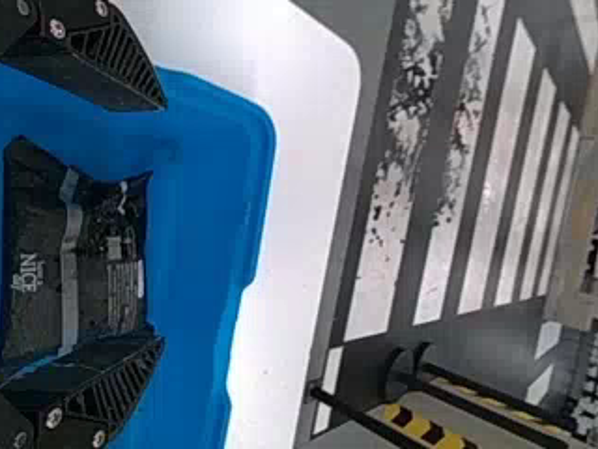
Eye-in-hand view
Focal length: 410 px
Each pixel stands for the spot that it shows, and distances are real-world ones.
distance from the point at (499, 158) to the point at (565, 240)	143.8 inches
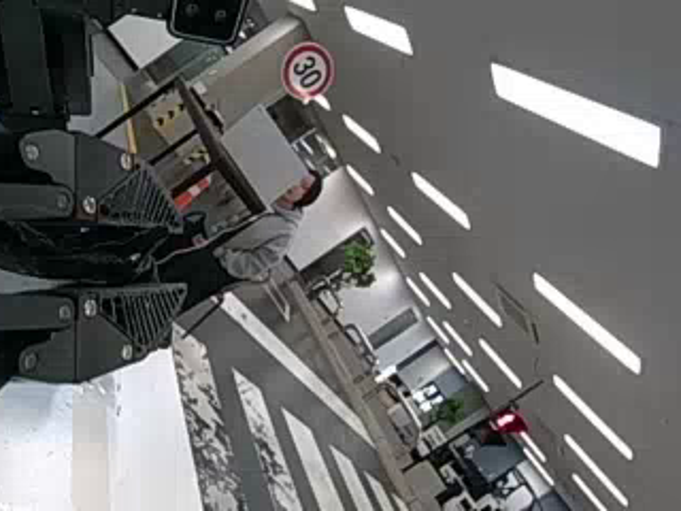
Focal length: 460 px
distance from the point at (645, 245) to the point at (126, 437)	131.1 inches
